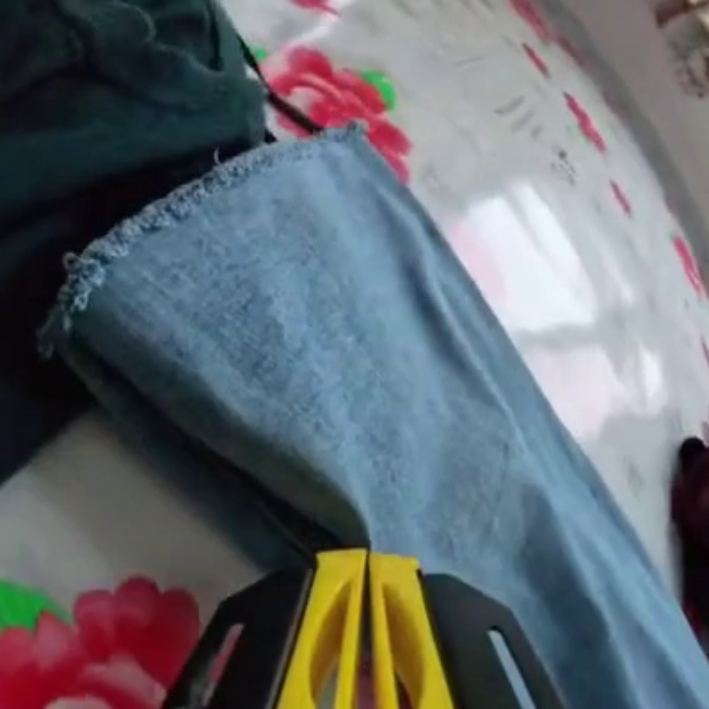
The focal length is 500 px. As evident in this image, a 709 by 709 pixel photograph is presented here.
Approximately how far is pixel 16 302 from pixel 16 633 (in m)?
0.131

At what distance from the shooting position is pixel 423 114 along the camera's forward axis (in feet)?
1.751

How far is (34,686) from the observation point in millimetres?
138

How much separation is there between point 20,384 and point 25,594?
0.269ft

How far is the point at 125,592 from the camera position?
0.178m

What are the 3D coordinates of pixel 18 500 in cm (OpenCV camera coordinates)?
(-13.5, 4.6, 17.0)

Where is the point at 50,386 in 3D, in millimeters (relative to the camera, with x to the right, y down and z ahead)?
(-121, 4, 185)

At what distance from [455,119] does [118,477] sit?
0.554 m

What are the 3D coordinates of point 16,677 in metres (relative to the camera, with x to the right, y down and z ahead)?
(-0.133, 0.107, 0.136)

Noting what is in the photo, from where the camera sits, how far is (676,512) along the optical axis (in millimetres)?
655

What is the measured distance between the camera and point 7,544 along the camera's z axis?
15.9cm

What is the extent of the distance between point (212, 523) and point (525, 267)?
45.3cm

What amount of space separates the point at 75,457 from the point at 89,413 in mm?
21

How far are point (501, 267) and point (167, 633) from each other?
45.0cm

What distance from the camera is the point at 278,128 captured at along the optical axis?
0.354 meters

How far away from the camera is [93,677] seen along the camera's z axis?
6.03 inches

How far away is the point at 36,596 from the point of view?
15.6 cm

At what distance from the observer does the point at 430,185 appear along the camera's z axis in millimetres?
477
